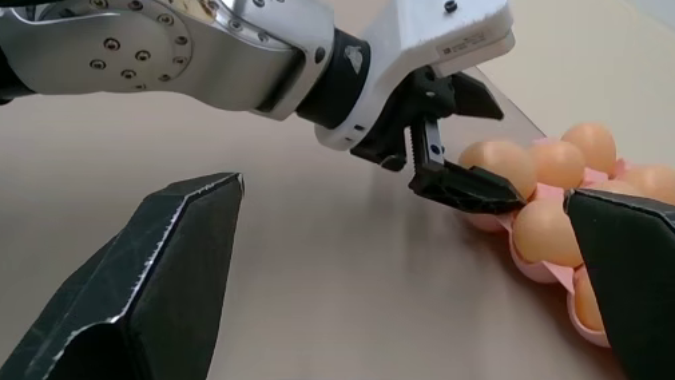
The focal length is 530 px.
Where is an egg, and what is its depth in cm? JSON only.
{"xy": [542, 233], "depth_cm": 27.6}
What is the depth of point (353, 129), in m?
0.26
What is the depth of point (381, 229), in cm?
31.2
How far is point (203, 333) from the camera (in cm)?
7.8
